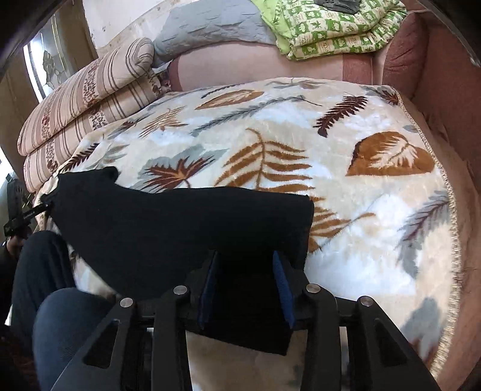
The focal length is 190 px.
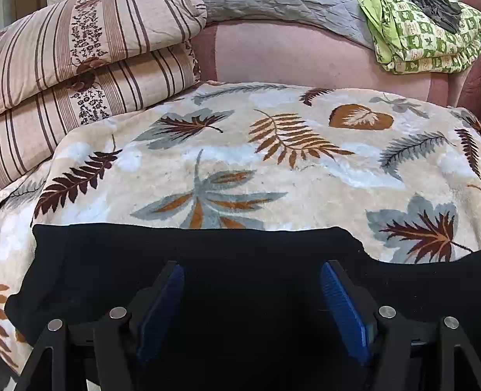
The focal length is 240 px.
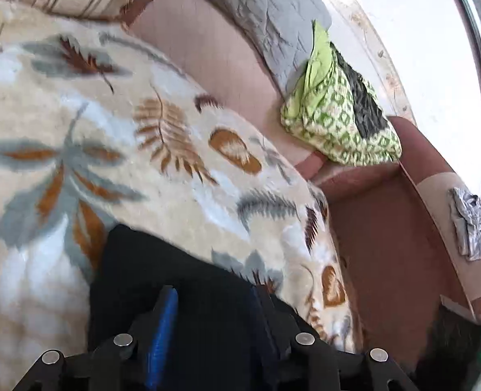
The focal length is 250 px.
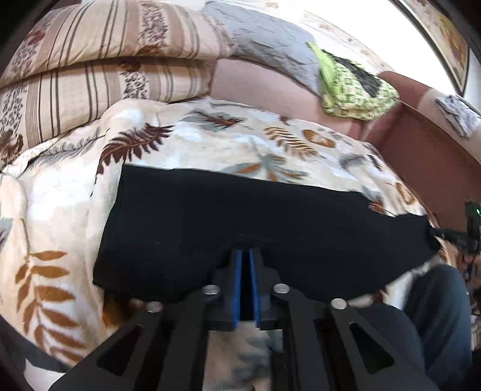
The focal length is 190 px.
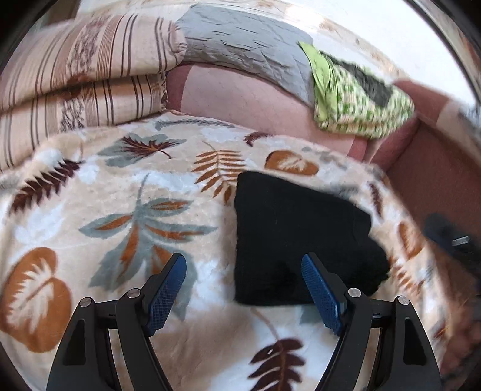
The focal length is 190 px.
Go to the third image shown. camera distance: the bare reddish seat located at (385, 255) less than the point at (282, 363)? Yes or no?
No.
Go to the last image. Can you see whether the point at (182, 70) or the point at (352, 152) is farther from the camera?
The point at (352, 152).
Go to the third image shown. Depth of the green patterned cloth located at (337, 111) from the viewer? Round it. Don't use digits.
Twenty-seven inches.
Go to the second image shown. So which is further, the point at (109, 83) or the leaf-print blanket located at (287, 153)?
The point at (109, 83).
